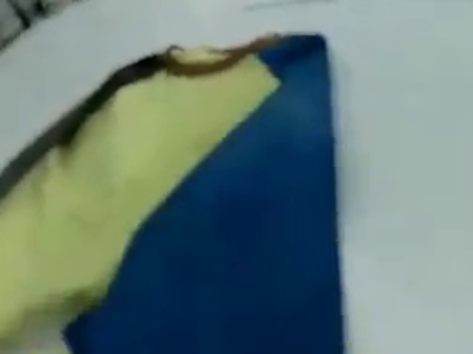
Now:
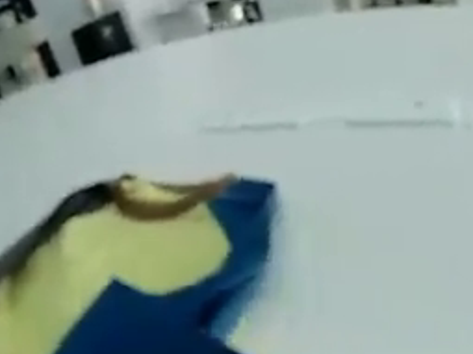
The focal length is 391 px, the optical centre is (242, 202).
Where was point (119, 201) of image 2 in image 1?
[170, 66]
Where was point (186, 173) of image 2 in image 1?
[233, 40]
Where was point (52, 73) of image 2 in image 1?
out of view
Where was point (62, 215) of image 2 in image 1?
[111, 86]
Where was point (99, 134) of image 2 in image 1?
[141, 27]
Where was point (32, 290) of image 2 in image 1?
[86, 151]
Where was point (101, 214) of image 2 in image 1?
[151, 79]
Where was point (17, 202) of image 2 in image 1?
[63, 92]
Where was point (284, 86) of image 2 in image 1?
out of view
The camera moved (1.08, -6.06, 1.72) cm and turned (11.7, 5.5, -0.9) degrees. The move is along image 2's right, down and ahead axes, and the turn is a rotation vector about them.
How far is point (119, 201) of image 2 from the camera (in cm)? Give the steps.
Same point in image 1: (170, 66)
Lens distortion: too large to triangulate
Estimated depth ≈ 37.8 cm
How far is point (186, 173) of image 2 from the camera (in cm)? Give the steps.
Same point in image 1: (233, 40)
Lens distortion: too large to triangulate
Estimated depth ≈ 40.1 cm
